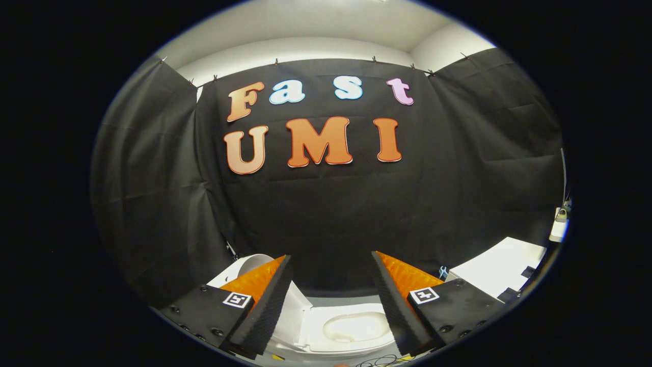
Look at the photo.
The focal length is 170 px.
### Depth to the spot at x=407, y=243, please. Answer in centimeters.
99.8 cm

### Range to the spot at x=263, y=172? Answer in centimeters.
95.7 cm

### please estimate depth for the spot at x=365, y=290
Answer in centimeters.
106.9 cm

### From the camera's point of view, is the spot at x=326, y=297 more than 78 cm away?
yes

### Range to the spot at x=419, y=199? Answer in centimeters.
97.5 cm

